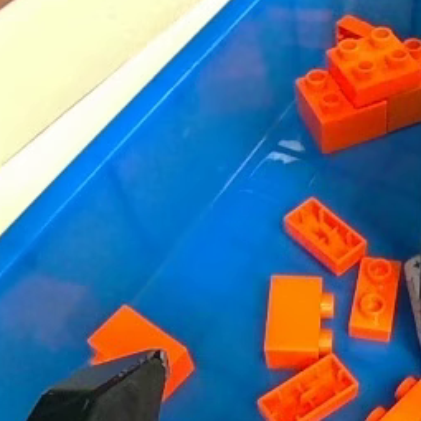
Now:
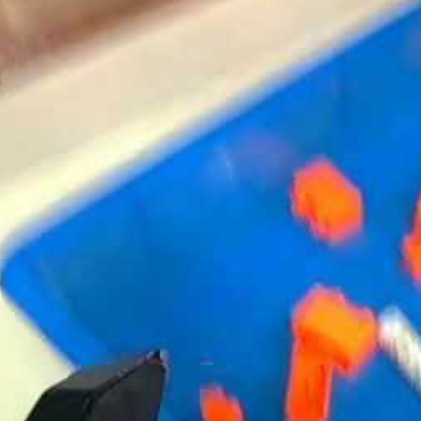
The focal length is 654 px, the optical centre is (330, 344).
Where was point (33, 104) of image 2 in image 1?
out of view
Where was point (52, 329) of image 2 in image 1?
out of view
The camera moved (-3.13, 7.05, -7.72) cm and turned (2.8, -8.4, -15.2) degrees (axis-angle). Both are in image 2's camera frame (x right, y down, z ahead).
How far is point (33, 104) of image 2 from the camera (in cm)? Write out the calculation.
Match in image 1: out of view, so can't triangulate
Depth ≈ 35.4 cm
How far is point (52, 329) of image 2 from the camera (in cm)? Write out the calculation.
Match in image 1: out of view, so can't triangulate
Depth ≈ 20.5 cm
